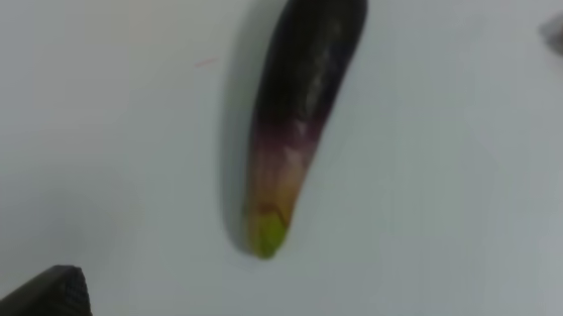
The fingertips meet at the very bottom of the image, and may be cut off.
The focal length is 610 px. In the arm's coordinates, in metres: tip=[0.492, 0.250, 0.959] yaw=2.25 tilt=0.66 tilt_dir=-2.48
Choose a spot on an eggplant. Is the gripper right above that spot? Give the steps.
Eggplant: pixel (317, 33)
Where the gripper would land: (329, 311)
Gap right in the image ~ -0.003 m
Gap up in the image ~ 0.130 m
Image right, in the arm's axes = (cos(yaw), sin(yaw)) = (cos(2.25), sin(2.25)) = (-0.628, 0.778)
Image up, in the arm's axes = (-sin(yaw), cos(yaw)) = (-0.778, -0.628)
Move = gap right * image right + gap up * image up = -0.003 * (-0.628, 0.778) + 0.130 * (-0.778, -0.628) = (-0.099, -0.084) m
Goal = tip + move = (0.492, 0.250) + (-0.099, -0.084) = (0.393, 0.166) m
Distance to move = sqrt((-0.099)**2 + (-0.084)**2) = 0.130 m
Lined up (within 0.02 m)? 0.130 >= 0.02, so no
